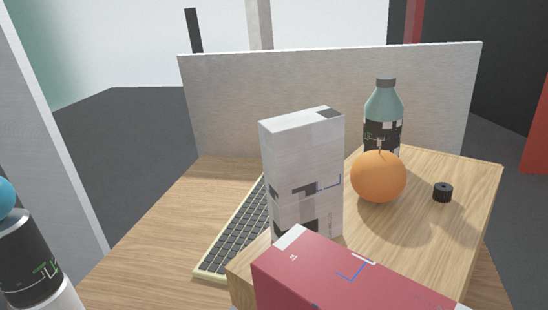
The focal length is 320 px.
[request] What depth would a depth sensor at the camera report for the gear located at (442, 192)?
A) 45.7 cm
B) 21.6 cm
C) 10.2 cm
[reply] A
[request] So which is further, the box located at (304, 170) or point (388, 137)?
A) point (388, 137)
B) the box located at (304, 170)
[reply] A
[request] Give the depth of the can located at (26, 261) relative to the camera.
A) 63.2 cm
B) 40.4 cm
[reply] B
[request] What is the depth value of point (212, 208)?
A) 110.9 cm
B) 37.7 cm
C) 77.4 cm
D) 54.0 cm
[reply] C
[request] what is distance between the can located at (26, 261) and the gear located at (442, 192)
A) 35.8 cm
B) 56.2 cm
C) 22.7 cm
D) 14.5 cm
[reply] B
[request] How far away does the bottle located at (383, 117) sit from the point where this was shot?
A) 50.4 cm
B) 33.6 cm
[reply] A
